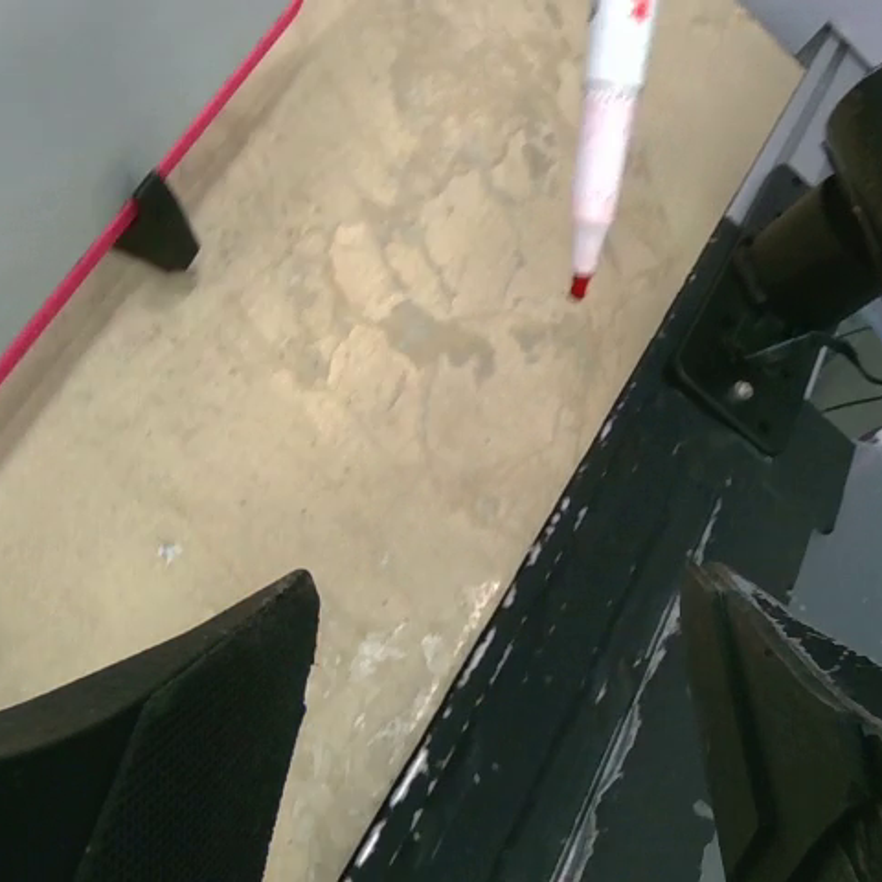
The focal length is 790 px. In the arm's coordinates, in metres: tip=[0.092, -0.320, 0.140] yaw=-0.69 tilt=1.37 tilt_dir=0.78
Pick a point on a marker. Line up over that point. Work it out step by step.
Marker: pixel (598, 157)
Going straight down, the gripper lands at: (336, 697)
Gap right in the picture: about -0.013 m (as if seen from straight overhead; perspective puts the point's pixel right of the landing spot)
Gap up in the picture: about 0.050 m
Picture right, in the arm's axes = (cos(yaw), sin(yaw)) = (cos(-0.69), sin(-0.69)) = (0.771, -0.637)
Picture up, in the arm's axes = (-sin(yaw), cos(yaw)) = (0.637, 0.771)
Move = gap right * picture right + gap up * picture up = -0.013 * (0.771, -0.637) + 0.050 * (0.637, 0.771) = (0.022, 0.047) m
Target = tip + move = (0.092, -0.320) + (0.022, 0.047) = (0.114, -0.273) m
Distance to move = sqrt(0.022^2 + 0.047^2) = 0.052 m
Lined up before moving (within 0.02 m)? 0.052 >= 0.02, so no
